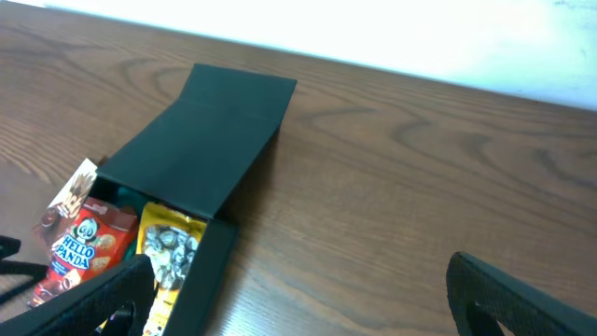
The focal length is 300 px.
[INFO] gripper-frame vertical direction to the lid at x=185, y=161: down
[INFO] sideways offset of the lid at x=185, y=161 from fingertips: 155 mm to the left
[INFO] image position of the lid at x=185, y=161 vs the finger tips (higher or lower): higher
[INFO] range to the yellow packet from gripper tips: 331 mm
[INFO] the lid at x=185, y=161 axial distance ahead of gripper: 309 mm
